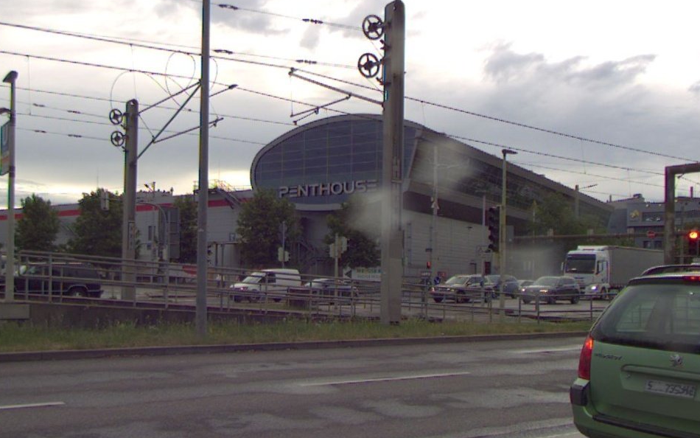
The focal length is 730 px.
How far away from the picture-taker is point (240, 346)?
39.5 ft

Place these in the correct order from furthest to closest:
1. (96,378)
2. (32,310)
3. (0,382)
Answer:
(32,310), (96,378), (0,382)

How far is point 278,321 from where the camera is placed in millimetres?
14914

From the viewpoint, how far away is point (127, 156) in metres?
26.2

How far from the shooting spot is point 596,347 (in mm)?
5499

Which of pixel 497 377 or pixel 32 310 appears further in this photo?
pixel 32 310

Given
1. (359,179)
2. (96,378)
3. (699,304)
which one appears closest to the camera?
(699,304)

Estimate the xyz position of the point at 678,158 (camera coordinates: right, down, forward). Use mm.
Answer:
(11366, -2001, 27676)

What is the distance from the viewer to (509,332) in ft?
55.1

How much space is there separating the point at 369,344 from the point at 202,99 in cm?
523

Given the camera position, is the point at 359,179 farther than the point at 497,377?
Yes

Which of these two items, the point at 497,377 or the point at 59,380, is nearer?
the point at 59,380

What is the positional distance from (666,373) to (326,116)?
76308 millimetres

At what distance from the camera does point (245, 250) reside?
7265 centimetres

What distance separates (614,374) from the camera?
523 cm

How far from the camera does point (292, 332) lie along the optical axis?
44.3 ft

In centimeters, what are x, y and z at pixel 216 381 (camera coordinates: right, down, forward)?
(-161, 187, 849)

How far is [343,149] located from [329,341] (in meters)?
65.8

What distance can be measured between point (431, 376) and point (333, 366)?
53.8 inches

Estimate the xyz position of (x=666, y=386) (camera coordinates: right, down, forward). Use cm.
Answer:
(203, 106, 503)

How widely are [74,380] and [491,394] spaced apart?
4823 millimetres

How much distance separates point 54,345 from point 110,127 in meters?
16.8

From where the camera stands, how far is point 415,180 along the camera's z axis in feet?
254
